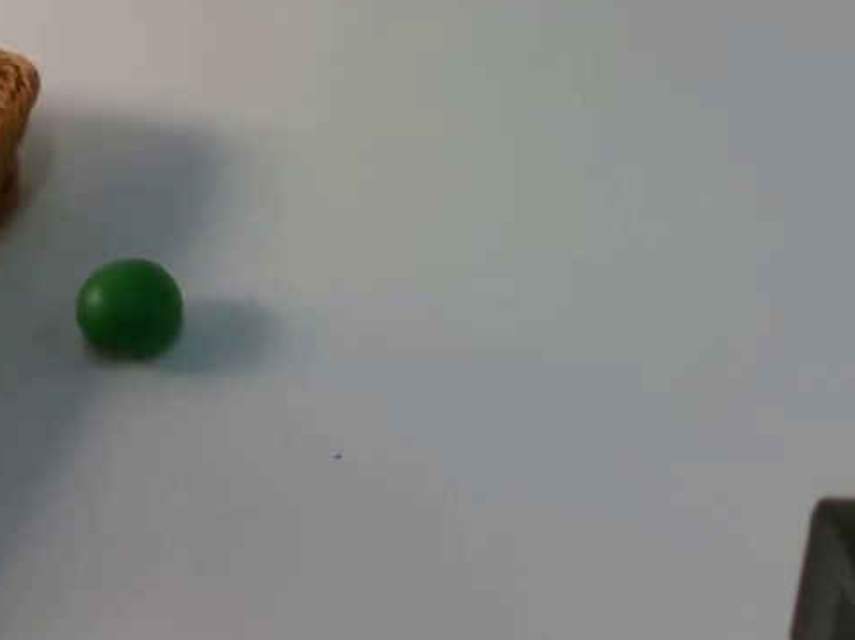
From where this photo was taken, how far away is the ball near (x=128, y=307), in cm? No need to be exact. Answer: 46 cm or so.
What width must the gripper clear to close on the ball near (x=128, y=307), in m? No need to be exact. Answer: roughly 0.04 m
